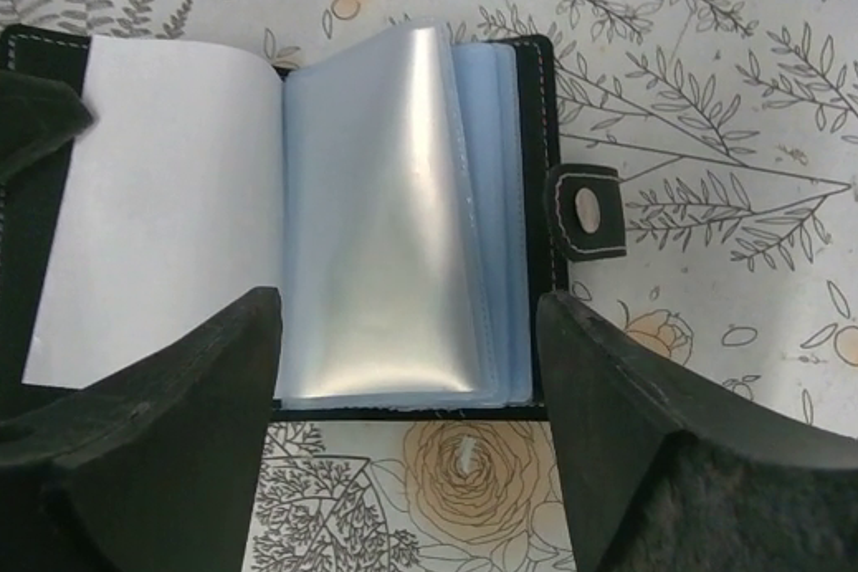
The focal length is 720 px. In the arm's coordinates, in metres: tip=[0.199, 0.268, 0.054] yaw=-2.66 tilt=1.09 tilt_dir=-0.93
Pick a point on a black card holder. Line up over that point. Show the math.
Black card holder: pixel (42, 53)
Going straight down, the gripper lands at: (440, 314)
Offset right in the image ≈ -0.097 m
Offset up in the image ≈ 0.067 m
Image right, in the arm's axes = (cos(yaw), sin(yaw)) = (cos(-2.66), sin(-2.66)) = (-0.886, -0.463)
Image up, in the arm's axes = (-sin(yaw), cos(yaw)) = (0.463, -0.886)
Move = offset right * image right + offset up * image up = -0.097 * (-0.886, -0.463) + 0.067 * (0.463, -0.886) = (0.117, -0.014) m
New position = tip + move = (0.199, 0.268) + (0.117, -0.014) = (0.316, 0.254) m
Distance to move = sqrt(0.117^2 + (-0.014)^2) = 0.118 m
Already lined up (within 0.02 m)? 0.118 >= 0.02, so no
